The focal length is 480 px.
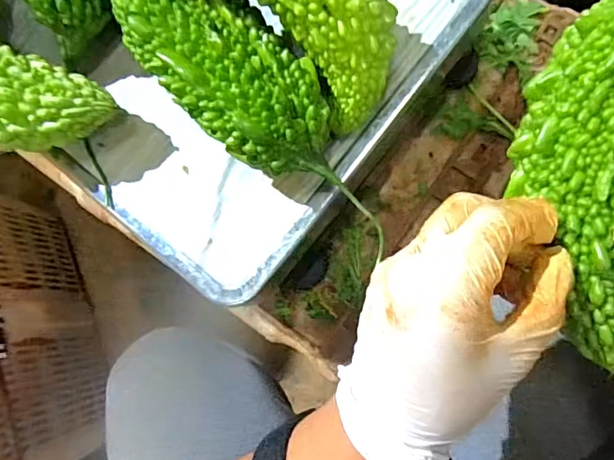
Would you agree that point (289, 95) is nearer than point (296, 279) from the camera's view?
Yes

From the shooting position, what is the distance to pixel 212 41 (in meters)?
0.268

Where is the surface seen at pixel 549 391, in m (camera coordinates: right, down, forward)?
(0.176, 0.116, 0.327)

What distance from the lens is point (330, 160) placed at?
1.052 ft

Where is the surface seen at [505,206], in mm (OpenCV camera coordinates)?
(83, -10, 189)

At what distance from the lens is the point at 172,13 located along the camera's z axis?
28.1cm

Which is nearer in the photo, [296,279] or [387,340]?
[387,340]

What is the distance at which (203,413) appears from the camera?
47.2cm

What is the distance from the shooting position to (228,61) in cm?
26.8

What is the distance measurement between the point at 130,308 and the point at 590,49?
0.775 metres

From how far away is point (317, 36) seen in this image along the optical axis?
26.8cm

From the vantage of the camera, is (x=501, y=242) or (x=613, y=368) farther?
(x=613, y=368)

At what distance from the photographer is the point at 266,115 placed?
10.35 inches

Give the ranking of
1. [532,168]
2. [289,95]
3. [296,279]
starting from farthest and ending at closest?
[296,279] → [289,95] → [532,168]

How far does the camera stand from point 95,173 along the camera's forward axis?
36.5cm

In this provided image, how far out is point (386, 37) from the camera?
27.1 cm

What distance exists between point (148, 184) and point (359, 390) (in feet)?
0.720

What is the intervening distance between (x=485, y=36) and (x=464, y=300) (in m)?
0.310

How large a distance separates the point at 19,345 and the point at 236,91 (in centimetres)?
53.5

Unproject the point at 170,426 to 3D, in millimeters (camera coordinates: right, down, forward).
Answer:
(-120, 179, 461)

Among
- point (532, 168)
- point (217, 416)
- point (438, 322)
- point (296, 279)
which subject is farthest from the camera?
point (217, 416)

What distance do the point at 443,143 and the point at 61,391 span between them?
0.593m

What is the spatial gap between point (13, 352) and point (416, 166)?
1.744ft
